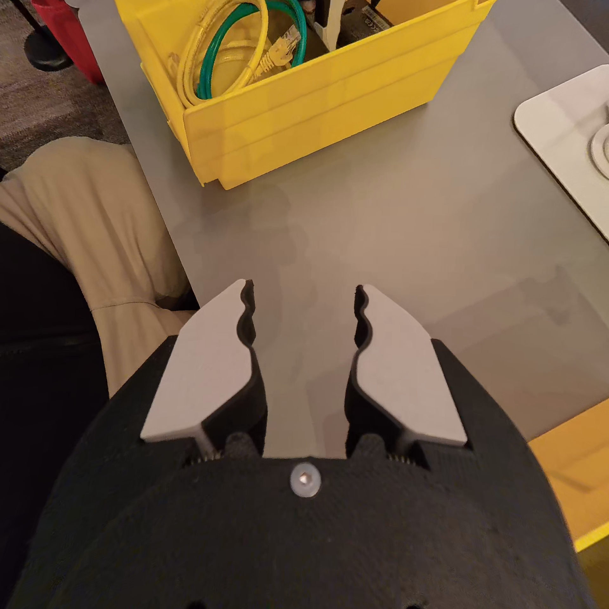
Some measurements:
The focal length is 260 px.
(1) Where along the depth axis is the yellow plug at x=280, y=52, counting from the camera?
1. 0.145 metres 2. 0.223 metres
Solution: 2
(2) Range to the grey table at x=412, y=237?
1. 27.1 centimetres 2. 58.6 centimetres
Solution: 1
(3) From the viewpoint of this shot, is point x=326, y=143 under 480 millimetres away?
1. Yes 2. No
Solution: 1
